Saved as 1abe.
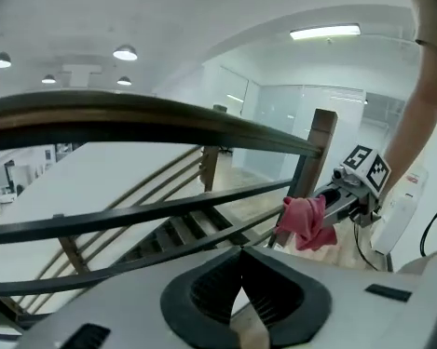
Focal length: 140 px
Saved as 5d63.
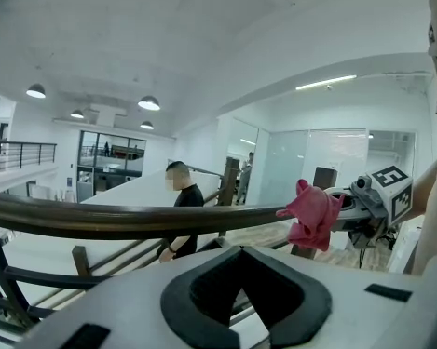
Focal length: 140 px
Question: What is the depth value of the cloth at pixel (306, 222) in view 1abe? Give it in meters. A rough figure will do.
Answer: I'd estimate 0.2 m.

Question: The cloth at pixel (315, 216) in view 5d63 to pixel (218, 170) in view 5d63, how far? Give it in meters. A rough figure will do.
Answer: Just about 3.1 m.

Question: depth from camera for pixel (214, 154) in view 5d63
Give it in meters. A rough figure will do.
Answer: Estimated at 3.2 m.

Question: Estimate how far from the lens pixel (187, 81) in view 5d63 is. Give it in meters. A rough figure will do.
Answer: Approximately 3.9 m.

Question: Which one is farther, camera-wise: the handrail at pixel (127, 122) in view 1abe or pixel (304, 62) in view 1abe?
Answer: I'd go with pixel (304, 62) in view 1abe.

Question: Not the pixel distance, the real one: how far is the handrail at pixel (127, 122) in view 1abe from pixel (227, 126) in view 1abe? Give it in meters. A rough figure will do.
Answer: 0.2 m or so.

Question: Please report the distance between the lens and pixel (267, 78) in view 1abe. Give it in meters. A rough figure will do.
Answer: Its depth is about 3.2 m.

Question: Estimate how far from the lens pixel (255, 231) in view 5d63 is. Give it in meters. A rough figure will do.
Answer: Around 2.7 m.

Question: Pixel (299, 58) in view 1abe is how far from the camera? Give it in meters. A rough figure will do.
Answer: Looks like 2.4 m.

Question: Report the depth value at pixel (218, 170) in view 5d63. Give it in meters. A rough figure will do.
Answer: Depth: 3.3 m.

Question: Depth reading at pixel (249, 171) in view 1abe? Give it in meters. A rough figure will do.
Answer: It's 3.9 m away.

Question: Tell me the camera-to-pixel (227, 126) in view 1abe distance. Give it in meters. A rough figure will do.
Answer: 0.3 m or so.

